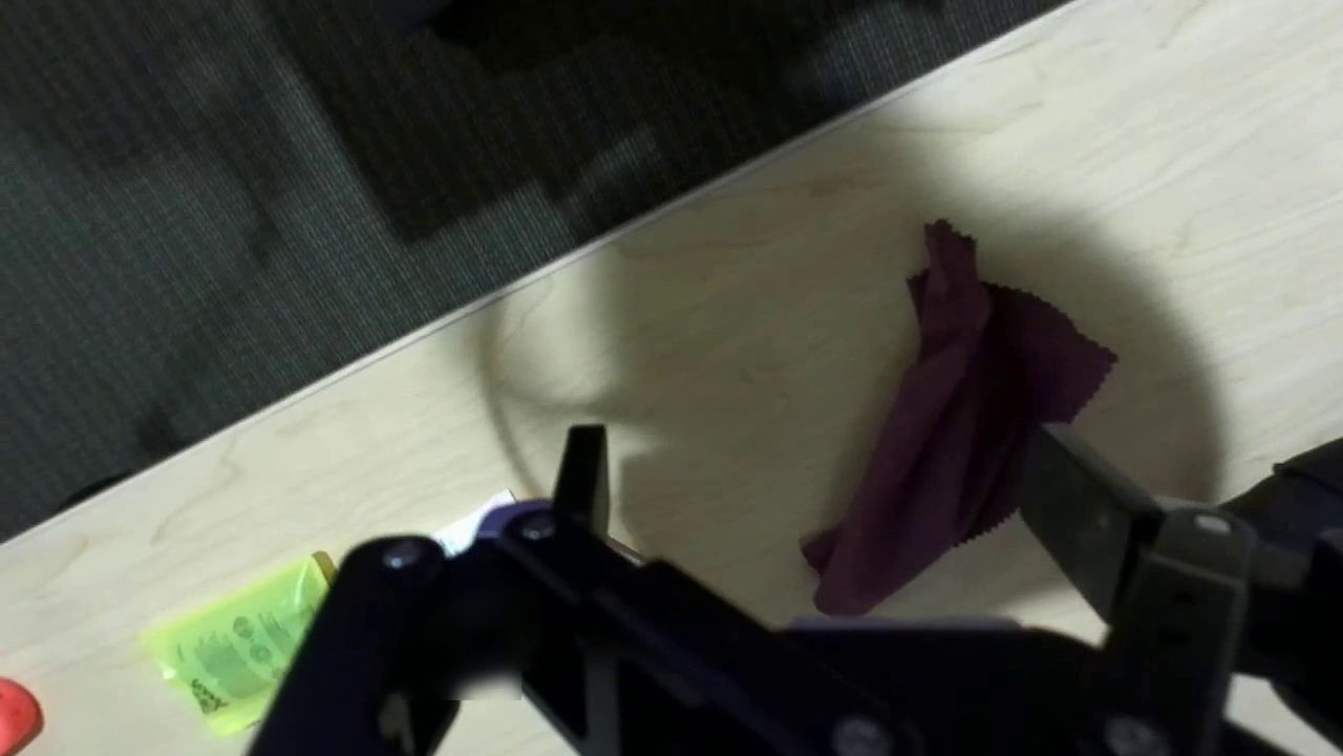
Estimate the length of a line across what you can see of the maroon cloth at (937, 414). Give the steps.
Actual span ≈ 14.6 cm
Edge pixels: (818, 586), (1023, 292)
Apparent span = √((1023 - 818)² + (586 - 292)²) = 358 px
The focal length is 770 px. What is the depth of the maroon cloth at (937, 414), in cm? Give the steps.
Depth = focal length × actual span / apparent span = 770 × 14.6 / 358 = 31.4 cm
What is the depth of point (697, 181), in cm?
107.1
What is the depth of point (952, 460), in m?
0.31
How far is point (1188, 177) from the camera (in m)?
0.28
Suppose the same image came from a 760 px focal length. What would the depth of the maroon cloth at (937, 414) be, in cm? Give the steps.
Depth = focal length × actual span / apparent span = 760 × 14.6 / 358 = 31.0 cm
